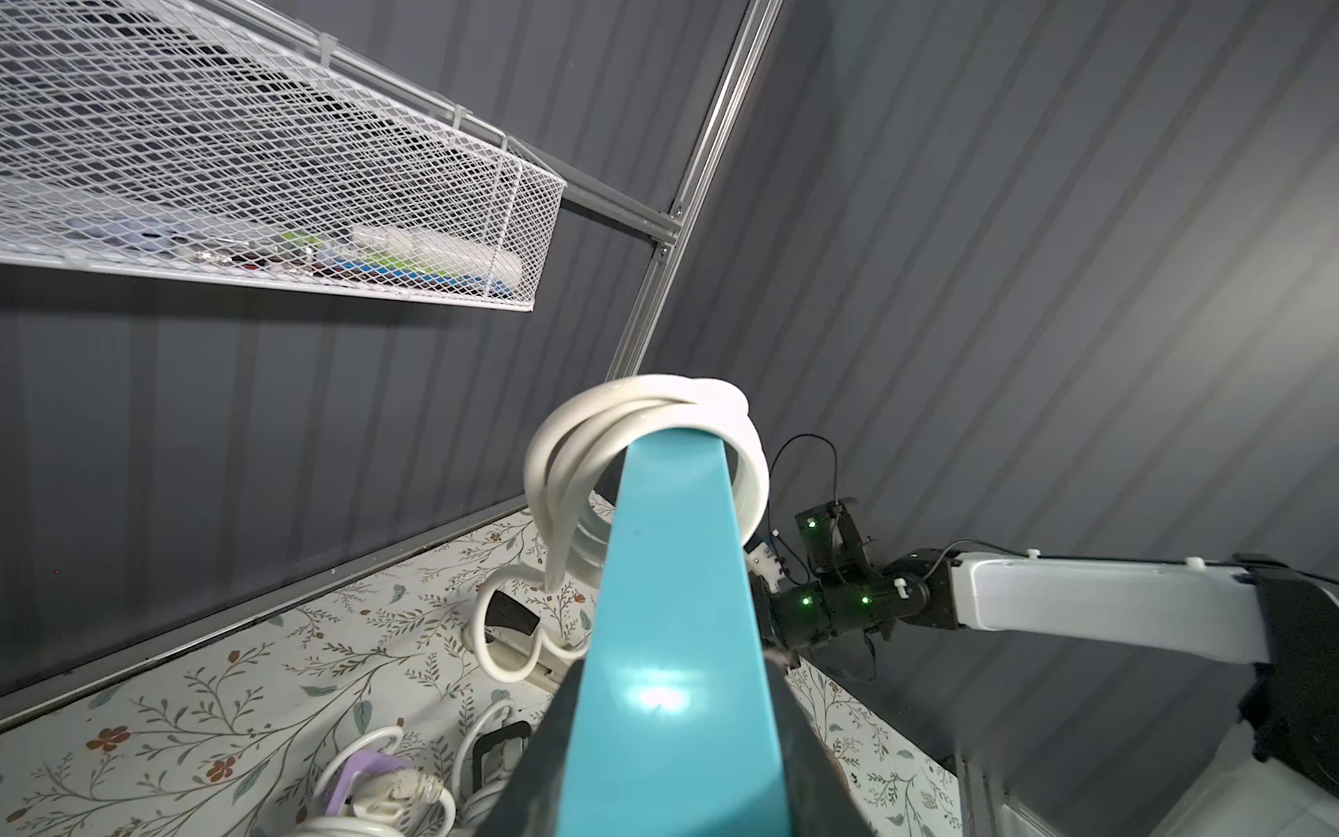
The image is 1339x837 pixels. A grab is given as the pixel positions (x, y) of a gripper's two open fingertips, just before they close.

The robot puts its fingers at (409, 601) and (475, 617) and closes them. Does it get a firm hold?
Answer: No

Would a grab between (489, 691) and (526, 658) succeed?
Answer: No

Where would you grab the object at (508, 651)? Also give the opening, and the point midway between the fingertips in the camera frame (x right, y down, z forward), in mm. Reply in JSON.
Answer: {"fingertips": [[468, 580], [529, 596]], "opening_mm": 65, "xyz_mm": [-182, 171, 504]}

